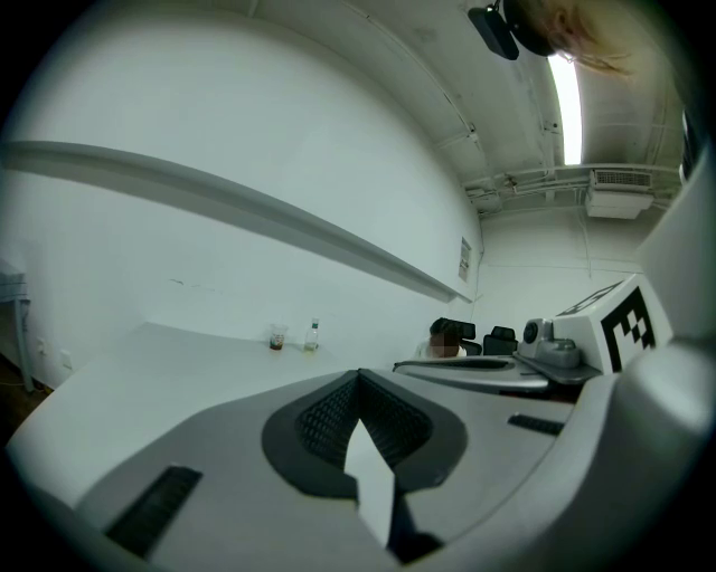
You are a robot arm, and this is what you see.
- Give the depth of the spot at x=434, y=292 relative to the camera. Round it.
- 190 centimeters.
- Estimate how far the spot at x=299, y=285 lies from the spot at x=477, y=275 in the physical scene. Round it.
- 288 centimeters.
- What is the depth value of the spot at x=321, y=154? Round it.
- 81 centimeters.
- Is it more than 200 centimeters from the camera to the spot at x=379, y=200? Return a boolean.
- False
